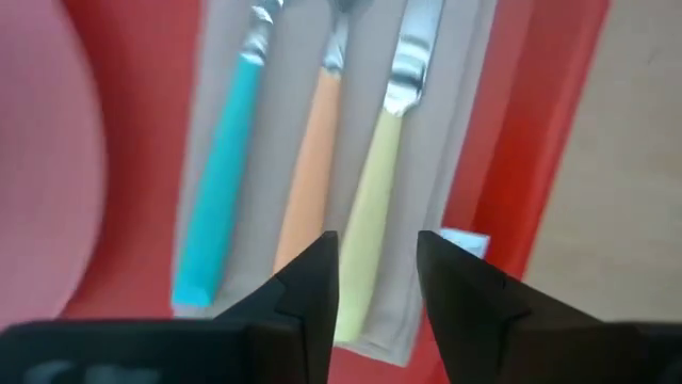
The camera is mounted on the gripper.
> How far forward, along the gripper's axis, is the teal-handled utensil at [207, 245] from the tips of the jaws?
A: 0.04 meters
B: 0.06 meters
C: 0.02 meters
A
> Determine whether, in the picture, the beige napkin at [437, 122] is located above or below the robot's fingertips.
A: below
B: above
B
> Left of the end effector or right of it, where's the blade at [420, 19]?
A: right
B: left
A
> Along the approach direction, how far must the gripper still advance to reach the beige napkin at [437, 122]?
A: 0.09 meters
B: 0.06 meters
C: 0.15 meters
B
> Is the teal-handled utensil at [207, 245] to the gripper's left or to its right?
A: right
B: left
B
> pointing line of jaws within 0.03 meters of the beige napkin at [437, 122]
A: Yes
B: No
B
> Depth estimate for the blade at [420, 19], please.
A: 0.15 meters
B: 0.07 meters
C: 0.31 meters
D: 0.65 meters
A
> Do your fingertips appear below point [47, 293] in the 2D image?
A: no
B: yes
A
